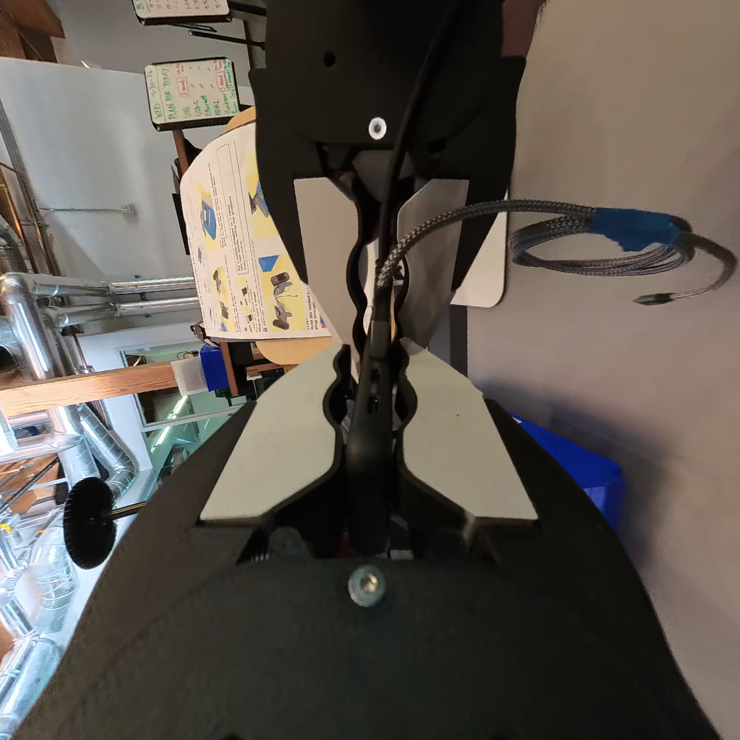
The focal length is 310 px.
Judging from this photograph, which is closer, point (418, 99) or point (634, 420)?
point (418, 99)

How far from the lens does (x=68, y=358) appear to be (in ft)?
8.246

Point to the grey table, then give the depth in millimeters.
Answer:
(601, 121), 280 millimeters

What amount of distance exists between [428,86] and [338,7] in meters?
0.033

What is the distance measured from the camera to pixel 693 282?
0.799 ft

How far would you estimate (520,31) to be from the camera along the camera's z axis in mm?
122

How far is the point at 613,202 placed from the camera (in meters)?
0.282

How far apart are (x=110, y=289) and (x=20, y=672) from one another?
3321mm

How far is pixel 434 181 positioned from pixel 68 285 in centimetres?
384.5

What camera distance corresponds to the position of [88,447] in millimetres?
2896

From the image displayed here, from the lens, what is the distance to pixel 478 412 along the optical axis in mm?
88

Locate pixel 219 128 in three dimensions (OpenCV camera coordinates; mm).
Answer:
(-1787, -2855, 3677)

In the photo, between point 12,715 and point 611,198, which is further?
point 12,715

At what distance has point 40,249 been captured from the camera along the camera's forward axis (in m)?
3.303

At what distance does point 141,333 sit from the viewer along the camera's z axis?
3.400 m

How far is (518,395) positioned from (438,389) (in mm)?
382

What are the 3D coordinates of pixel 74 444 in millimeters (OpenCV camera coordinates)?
(-2372, 598, 2490)
